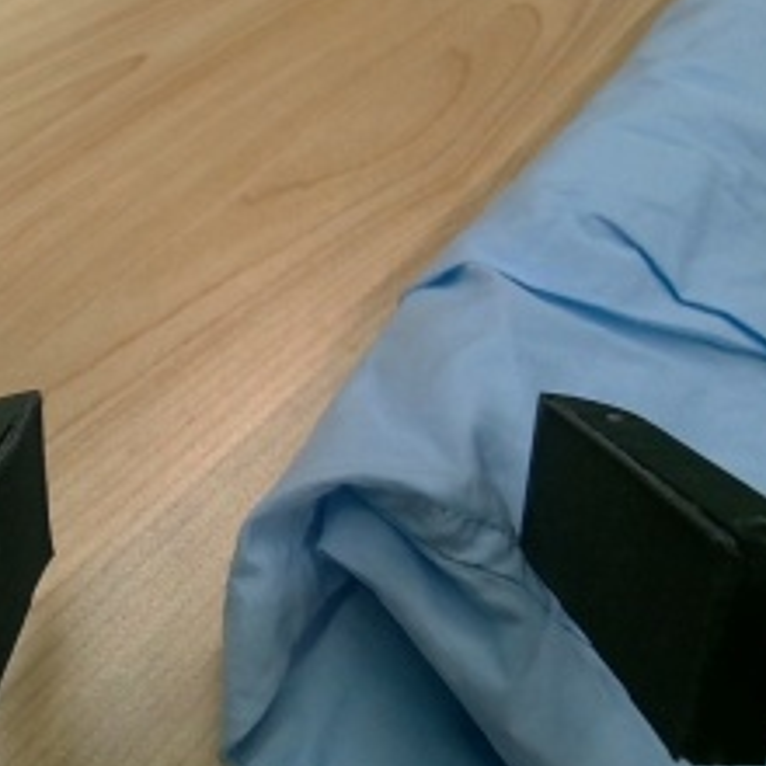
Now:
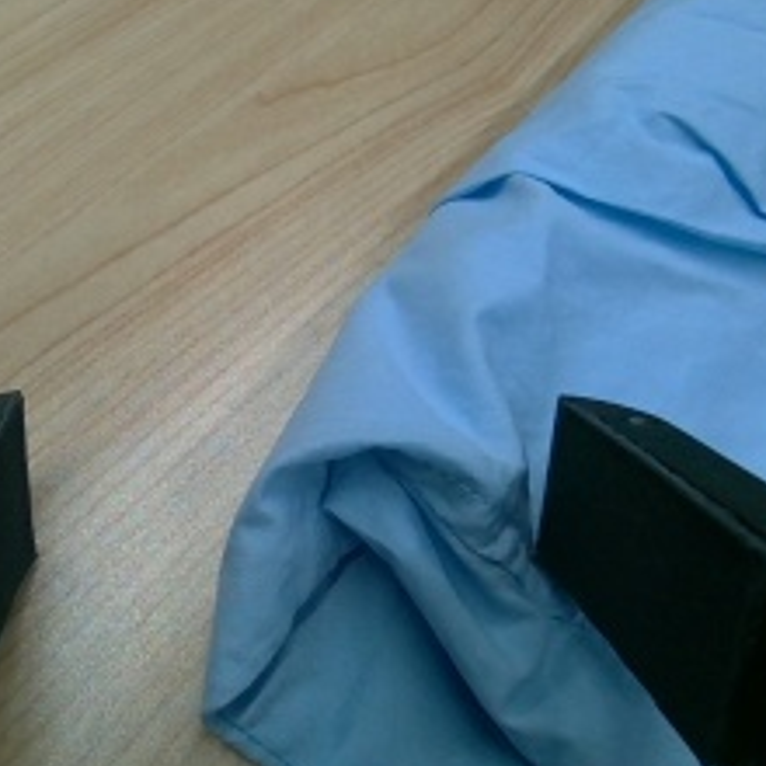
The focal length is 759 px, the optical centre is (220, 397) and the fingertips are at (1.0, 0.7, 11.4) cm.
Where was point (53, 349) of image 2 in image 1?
[68, 429]
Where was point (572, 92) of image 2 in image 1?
[517, 194]
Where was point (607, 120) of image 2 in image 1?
[547, 219]
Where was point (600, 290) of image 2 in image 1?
[552, 363]
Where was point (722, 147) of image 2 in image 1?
[645, 244]
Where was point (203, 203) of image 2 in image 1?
[197, 295]
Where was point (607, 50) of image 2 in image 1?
[548, 156]
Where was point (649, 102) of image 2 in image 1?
[582, 205]
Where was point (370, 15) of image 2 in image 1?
[343, 121]
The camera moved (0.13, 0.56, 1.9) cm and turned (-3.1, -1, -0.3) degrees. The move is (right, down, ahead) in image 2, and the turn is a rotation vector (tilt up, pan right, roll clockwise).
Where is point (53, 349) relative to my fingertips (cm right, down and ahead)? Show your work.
Match in image 1: (68, 429)
Lens distortion: small
Without the rotation = (68, 429) rotated by (3.1, 1, 0.3) degrees = (82, 387)
Shift in y = 387 - 349 = 38 px
Pixels from centre = 387 - 397 = -10 px
Depth = (focal length * move down - pixels from centre * move ahead) / shift = (759 * 0.56 - (-10) * 1.9) / 38 = (425.04 - (-19)) / 38 = 444.04 / 38 = 11.7 cm
Right of the camera = (x - centre x) * depth / focal length = (53 - 220) * 11.7 / 759 = -2.6 cm
Down from the camera = (y - centre y) * depth / focal length = (349 - 397) * 11.7 / 759 = -0.7 cm
Offset = (right, down, depth) - fingertips = (-2.6, -0.7, 11.7) - (1.0, 0.7, 11.4) = (-3.6, -1.4, 0.3) cm
Is that point where the fingertips would close? maybe
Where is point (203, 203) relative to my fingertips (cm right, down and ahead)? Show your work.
Match in image 1: (197, 295)
Lens distortion: small
Without the rotation = (197, 295) rotated by (3.1, 1, 0.3) degrees = (211, 253)
Shift in y = 253 - 203 = 50 px
Pixels from centre = 253 - 397 = -144 px
Depth = (focal length * move down - pixels from centre * move ahead) / shift = (759 * 0.56 - (-144) * 1.9) / 50 = (425.04 - (-273.6)) / 50 = 698.64 / 50 = 14.0 cm
Right of the camera = (x - centre x) * depth / focal length = (203 - 220) * 14.0 / 759 = -0.3 cm
Down from the camera = (y - centre y) * depth / focal length = (203 - 397) * 14.0 / 759 = -3.6 cm
Offset = (right, down, depth) - fingertips = (-0.3, -3.6, 14.0) - (1.0, 0.7, 11.4) = (-1.3, -4.3, 2.6) cm
Is that point where the fingertips would close? no
